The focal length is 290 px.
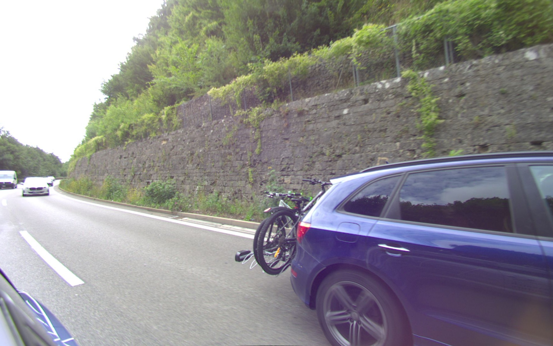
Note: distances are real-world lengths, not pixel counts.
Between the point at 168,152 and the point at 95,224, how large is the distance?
625 cm

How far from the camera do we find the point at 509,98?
5.66m

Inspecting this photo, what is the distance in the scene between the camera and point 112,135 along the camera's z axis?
80.4ft

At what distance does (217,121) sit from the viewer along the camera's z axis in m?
13.1

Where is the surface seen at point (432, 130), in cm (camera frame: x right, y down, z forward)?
(360, -91, 644)

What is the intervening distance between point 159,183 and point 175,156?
1.76 m

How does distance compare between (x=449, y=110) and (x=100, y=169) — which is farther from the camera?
(x=100, y=169)

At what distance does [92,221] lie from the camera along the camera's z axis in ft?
33.0

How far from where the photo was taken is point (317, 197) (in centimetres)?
267

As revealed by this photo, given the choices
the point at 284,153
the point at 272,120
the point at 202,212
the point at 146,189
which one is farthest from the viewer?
the point at 146,189

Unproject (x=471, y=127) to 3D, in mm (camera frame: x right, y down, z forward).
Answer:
(4145, -897, 5975)

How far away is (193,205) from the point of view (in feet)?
39.2

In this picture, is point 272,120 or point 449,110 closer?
point 449,110

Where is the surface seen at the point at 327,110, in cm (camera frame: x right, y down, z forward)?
(164, -177, 852)

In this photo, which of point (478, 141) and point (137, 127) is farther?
point (137, 127)

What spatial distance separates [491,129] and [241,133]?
780 centimetres

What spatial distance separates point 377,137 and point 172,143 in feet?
36.9

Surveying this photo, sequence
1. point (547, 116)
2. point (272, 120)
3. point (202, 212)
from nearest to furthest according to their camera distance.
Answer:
1. point (547, 116)
2. point (272, 120)
3. point (202, 212)

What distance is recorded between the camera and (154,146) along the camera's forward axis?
16.7 metres

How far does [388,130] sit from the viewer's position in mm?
7149

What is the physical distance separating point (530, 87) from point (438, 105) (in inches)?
61.0

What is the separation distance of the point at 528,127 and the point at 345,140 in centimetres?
375

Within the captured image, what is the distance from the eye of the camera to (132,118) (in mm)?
21852
